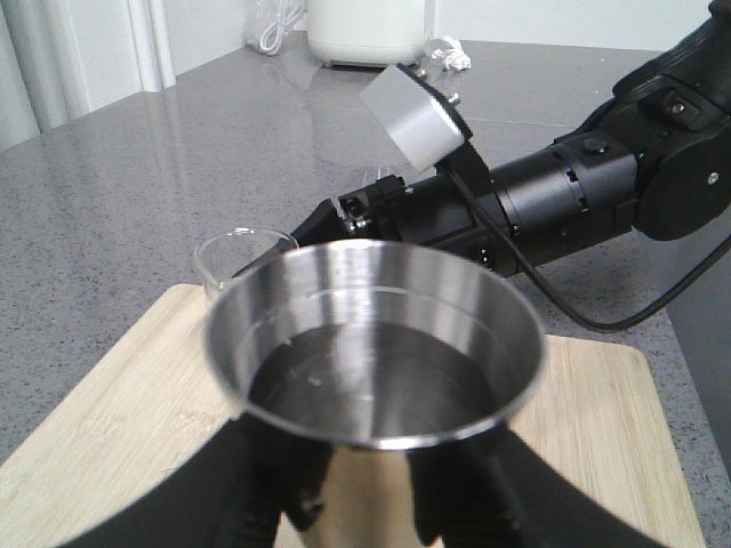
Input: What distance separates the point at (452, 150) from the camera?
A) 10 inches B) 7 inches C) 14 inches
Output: A
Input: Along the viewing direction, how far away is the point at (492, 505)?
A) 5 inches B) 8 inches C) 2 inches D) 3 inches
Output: D
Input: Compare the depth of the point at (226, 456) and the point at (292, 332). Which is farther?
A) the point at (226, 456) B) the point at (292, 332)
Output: B
